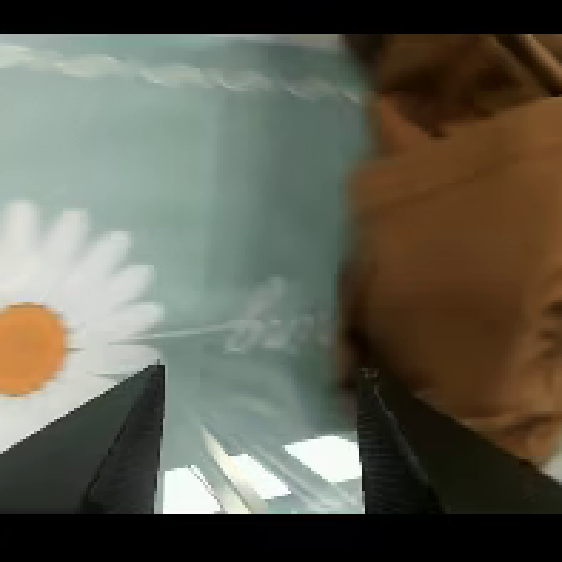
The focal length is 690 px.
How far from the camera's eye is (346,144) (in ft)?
1.11

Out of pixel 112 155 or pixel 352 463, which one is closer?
pixel 112 155

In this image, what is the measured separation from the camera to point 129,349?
297 millimetres

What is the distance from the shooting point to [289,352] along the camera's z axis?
1.128 ft

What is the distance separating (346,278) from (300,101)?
93 mm

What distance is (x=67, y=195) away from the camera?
27.1 centimetres

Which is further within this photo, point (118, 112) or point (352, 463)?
point (352, 463)

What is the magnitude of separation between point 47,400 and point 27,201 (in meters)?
0.08

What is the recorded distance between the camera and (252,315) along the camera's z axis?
12.91 inches

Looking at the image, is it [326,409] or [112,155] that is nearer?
[112,155]

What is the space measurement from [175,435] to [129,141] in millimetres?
134

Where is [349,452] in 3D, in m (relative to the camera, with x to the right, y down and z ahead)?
(0.038, 0.094, 0.377)

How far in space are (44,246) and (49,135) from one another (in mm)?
43

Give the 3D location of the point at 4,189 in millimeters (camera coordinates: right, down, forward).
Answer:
(-105, -35, 258)

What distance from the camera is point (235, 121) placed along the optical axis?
304 millimetres

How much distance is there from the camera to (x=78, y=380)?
11.27 inches

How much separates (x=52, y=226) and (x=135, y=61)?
0.07 meters

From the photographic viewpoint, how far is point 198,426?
1.058 feet

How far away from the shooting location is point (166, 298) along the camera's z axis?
0.30m

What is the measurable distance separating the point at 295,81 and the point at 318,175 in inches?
1.80

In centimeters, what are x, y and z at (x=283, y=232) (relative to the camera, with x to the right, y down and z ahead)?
(0.1, -2.3, 32.8)
